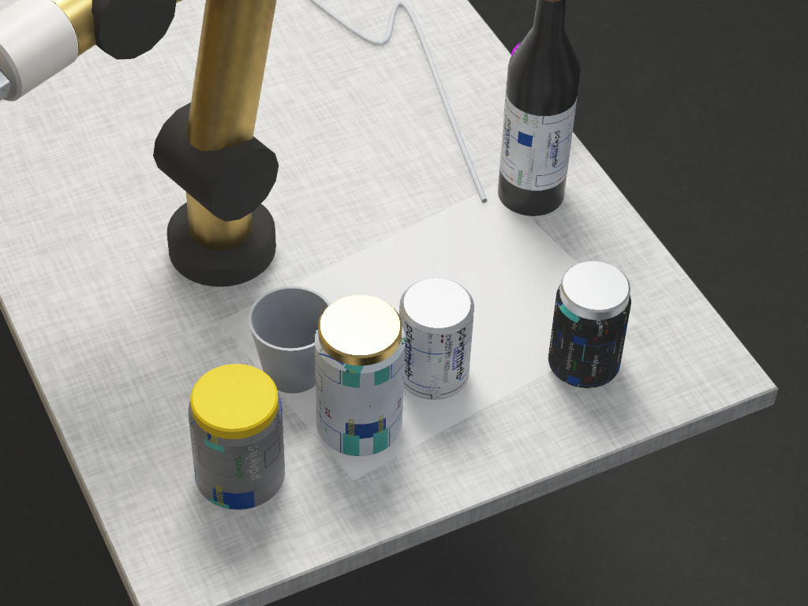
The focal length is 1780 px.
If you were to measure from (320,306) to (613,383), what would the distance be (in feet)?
1.025

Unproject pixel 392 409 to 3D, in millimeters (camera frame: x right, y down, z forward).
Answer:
(-11, 104, 1725)

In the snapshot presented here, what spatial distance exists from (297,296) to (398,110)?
387mm

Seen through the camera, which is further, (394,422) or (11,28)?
(394,422)

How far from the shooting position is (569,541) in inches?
102.06

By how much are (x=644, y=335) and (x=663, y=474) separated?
33.12 inches

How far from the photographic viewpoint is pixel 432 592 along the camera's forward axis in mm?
2529

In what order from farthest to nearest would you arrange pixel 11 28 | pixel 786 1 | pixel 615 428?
1. pixel 786 1
2. pixel 615 428
3. pixel 11 28

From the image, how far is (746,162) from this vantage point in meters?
3.139

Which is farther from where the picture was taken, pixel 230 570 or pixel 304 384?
pixel 304 384

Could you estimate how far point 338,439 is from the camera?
5.720ft

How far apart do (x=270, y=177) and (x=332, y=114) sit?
0.273 m

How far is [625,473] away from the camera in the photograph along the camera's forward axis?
2.678 metres

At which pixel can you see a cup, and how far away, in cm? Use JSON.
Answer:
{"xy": [287, 329], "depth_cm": 183.3}

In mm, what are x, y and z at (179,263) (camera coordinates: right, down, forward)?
(-240, -43, 1904)

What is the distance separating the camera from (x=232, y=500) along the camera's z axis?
169.9cm

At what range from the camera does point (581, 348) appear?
5.828 feet

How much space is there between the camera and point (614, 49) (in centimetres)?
333.8
